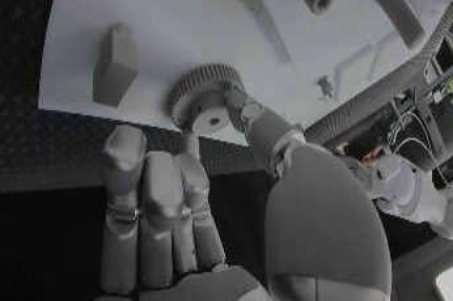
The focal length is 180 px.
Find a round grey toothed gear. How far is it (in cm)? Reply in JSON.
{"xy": [216, 76], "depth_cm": 10.8}
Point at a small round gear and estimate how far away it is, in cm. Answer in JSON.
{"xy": [197, 102], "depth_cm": 11.7}
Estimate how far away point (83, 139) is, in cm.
11.9
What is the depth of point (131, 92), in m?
0.100
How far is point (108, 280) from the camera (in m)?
0.064
